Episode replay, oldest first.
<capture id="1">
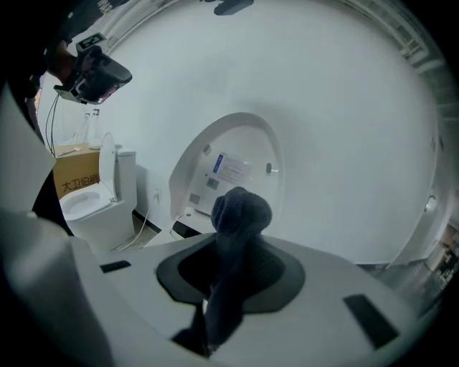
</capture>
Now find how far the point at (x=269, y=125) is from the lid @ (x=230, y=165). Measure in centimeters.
20.6 centimetres

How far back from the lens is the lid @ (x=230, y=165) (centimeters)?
42.0 centimetres

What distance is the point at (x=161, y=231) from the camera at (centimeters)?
38.7 centimetres

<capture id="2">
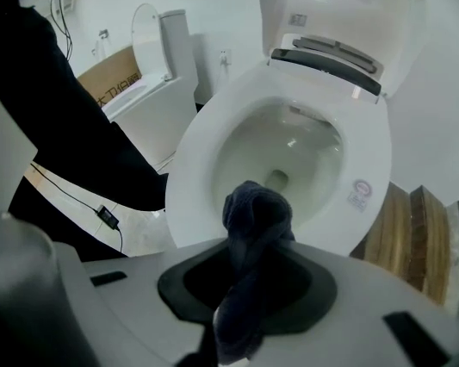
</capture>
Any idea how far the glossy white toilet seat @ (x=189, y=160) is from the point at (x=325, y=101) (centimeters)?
31.2 centimetres

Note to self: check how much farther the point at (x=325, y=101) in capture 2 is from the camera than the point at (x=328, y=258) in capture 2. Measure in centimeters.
15.3 centimetres

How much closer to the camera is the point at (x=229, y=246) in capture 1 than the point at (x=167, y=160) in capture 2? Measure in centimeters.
69.9 centimetres

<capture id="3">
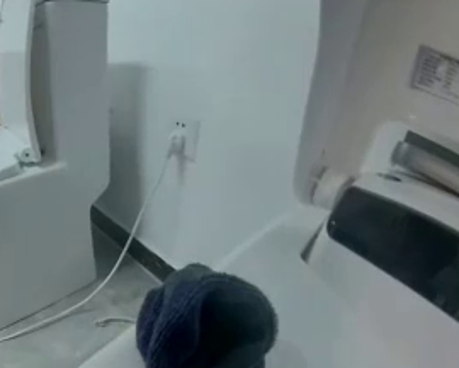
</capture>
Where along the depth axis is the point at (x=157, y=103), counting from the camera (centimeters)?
56.2 centimetres

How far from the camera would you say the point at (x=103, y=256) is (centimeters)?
73.3 centimetres

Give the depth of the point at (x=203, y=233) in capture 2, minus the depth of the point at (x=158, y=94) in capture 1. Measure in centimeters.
-36.4 centimetres

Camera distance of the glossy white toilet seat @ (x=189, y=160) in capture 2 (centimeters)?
18.8 centimetres

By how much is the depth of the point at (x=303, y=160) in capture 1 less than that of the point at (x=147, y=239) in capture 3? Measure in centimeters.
31.4 centimetres

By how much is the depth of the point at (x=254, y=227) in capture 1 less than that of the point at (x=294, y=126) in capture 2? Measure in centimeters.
26.3 centimetres

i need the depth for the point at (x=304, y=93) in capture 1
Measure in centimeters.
33.8 centimetres

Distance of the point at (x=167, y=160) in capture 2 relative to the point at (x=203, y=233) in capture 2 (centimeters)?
76.2 centimetres

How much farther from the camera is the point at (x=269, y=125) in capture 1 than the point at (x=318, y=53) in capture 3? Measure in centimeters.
16.1 centimetres

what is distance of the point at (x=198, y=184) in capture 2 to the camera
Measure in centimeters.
17.5 centimetres

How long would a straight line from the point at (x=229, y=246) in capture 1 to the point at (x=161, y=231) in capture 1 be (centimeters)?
45.0 centimetres

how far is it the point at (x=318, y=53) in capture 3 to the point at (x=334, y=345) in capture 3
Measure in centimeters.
19.1 centimetres

